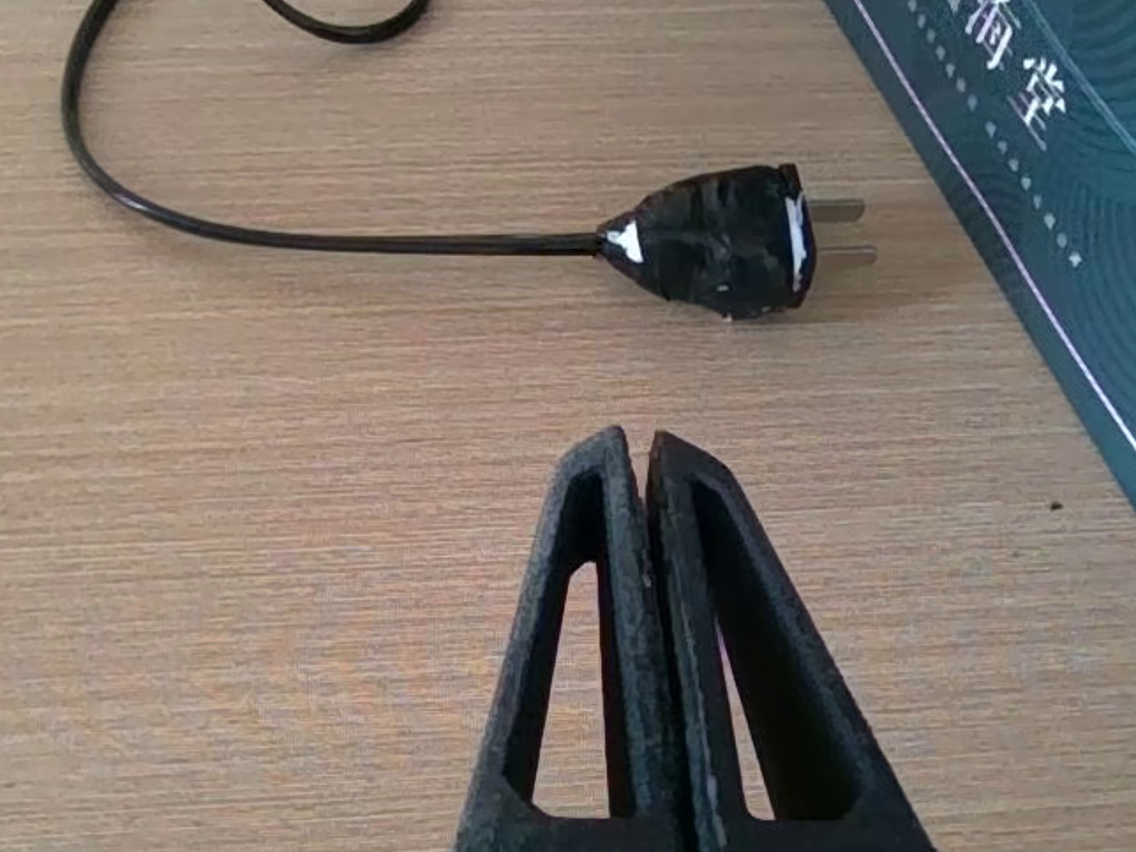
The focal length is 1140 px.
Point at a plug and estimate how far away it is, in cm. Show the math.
Pixel: (717, 237)
Edges: (717, 173), (752, 317)
Apparent span = √((752 − 717)² + (317 − 173)²) = 148 px
Actual span ≈ 3.0 cm
Depth = focal length × actual span ÷ apparent span = 1140 × 3.0 ÷ 148 = 23.1 cm
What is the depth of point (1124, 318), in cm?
22.1
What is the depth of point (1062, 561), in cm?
22.9
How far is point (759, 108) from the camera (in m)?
0.265
